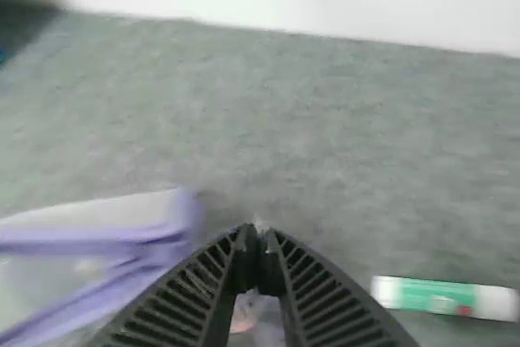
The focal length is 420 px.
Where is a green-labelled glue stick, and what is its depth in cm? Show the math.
Position in the image: (446, 298)
Endpoints: (444, 314), (447, 282)
Size in pixels = sqrt((447 - 444)^2 + (314 - 282)^2) = 32 px
Real size: about 1.9 cm
Depth = focal length * real size / size in pixels = 420 * 1.9 / 32 = 24.9 cm
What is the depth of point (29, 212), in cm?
35.4
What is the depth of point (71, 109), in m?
0.418
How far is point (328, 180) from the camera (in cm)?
34.0
